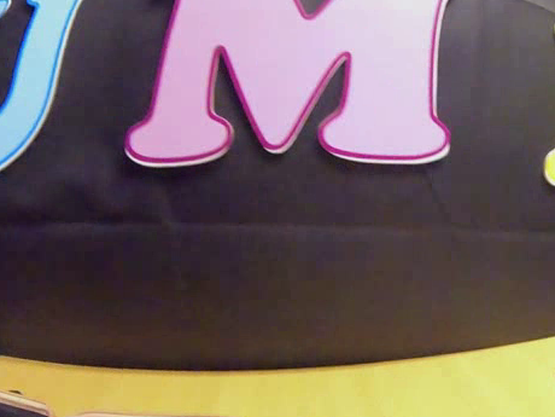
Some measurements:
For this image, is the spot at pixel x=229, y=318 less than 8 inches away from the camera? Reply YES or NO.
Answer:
NO.
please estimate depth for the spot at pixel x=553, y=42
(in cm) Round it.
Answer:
That's 40 centimetres.
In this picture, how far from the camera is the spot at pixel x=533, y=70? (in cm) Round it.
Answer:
Around 41 centimetres.
